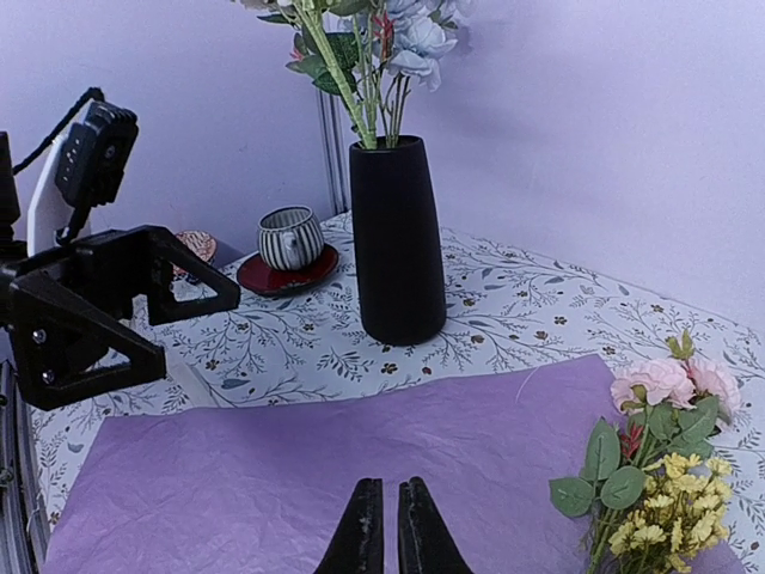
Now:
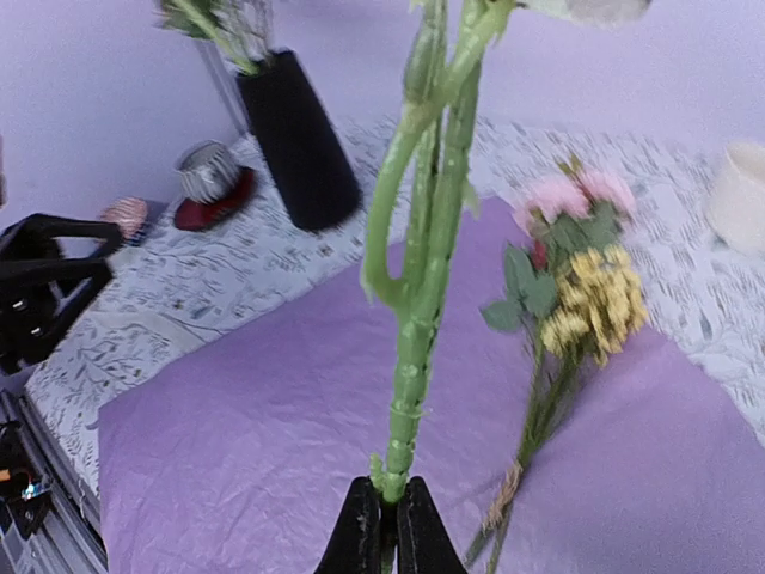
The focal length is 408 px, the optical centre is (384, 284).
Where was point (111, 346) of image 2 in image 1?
hidden
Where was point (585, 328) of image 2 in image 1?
[661, 537]
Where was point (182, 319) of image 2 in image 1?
[209, 382]
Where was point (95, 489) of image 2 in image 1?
[49, 511]
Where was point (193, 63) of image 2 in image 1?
[307, 122]
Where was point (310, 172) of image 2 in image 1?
[399, 277]
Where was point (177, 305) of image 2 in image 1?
[210, 364]
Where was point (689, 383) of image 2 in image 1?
out of view
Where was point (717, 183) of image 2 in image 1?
out of view
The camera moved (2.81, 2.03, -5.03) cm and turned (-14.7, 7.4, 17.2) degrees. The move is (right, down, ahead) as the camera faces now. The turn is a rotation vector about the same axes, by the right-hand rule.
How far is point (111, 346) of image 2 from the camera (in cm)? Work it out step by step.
In image 1: hidden, so can't triangulate
Estimated depth ≈ 46.3 cm
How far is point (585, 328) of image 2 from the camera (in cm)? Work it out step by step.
In image 1: (661, 537)
Lens distortion: too large to triangulate
Estimated depth ≈ 27.9 cm
